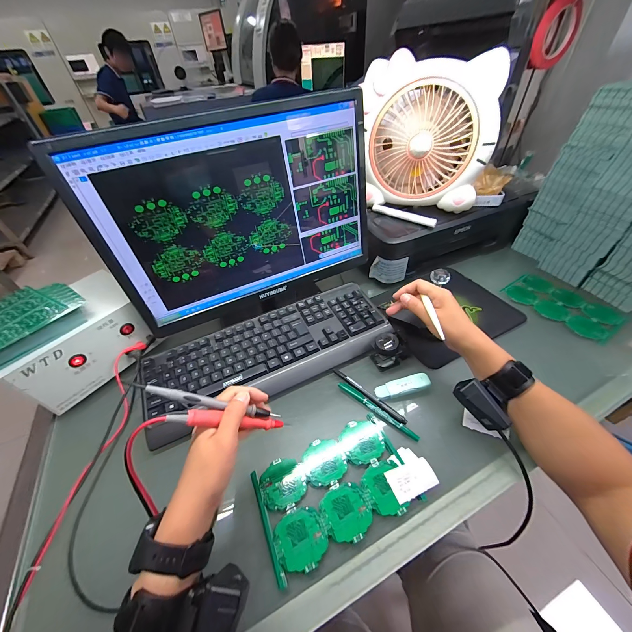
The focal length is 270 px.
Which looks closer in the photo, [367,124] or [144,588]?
[144,588]

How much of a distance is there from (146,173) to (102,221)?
2.615 ft

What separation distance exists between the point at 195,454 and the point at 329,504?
0.178 meters

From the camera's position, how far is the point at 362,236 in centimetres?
55.2

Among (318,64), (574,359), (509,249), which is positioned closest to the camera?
(574,359)

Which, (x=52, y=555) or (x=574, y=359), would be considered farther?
(x=574, y=359)

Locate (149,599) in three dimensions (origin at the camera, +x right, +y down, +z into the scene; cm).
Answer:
(-12.9, 22.0, 21.0)

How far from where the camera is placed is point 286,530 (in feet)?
1.032

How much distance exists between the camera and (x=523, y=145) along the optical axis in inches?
56.80

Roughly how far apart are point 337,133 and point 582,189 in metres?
0.504

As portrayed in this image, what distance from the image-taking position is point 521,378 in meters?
0.344

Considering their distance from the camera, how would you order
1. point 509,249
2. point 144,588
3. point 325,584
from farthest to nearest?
point 509,249, point 325,584, point 144,588

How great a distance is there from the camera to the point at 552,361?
0.498 meters

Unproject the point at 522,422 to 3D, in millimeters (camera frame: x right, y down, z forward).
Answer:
(267, 137, 348)

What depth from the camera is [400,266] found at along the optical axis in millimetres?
592

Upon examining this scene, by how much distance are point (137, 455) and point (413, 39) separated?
2.745 meters

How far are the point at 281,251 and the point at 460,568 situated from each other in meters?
0.846

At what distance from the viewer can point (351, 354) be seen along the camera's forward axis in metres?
0.480

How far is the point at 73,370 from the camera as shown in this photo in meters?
0.429

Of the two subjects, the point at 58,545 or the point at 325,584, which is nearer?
the point at 325,584

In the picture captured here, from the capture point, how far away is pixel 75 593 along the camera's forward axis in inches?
11.79

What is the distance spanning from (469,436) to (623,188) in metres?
0.516

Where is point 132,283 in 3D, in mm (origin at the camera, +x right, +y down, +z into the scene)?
(-284, -50, 418)
